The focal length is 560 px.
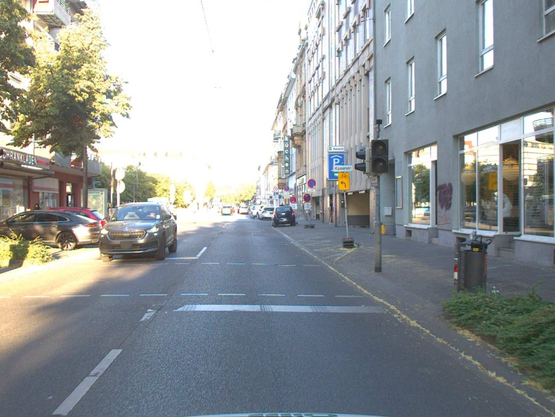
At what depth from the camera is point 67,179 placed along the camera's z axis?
128 ft

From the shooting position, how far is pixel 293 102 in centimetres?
6915

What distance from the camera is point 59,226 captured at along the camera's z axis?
2055 centimetres

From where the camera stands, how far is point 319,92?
1910 inches

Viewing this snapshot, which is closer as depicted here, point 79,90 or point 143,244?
point 143,244

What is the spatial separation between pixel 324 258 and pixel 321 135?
29719 mm

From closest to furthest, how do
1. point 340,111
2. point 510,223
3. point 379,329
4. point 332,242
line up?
point 379,329
point 510,223
point 332,242
point 340,111

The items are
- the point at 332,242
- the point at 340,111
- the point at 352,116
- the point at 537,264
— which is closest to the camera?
the point at 537,264

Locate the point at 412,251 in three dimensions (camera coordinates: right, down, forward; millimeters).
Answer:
(4040, 1229, 16866)

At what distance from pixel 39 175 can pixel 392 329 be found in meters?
28.8

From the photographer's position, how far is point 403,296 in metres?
9.63

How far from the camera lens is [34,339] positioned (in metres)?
6.57

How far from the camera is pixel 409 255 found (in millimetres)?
15914

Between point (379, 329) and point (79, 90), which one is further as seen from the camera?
point (79, 90)

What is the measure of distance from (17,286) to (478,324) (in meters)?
8.98

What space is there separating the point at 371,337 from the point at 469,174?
1307cm

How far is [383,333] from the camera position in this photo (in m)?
6.95

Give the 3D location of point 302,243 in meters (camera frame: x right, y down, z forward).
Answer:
(1.06, 1.42, 24.06)

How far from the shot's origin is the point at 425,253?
16074 millimetres

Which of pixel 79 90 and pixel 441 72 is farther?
pixel 79 90

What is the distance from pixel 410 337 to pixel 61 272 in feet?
31.3

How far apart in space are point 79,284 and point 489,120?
10.8 meters

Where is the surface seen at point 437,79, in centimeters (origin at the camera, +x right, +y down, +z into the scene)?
(530, -409, 1871)
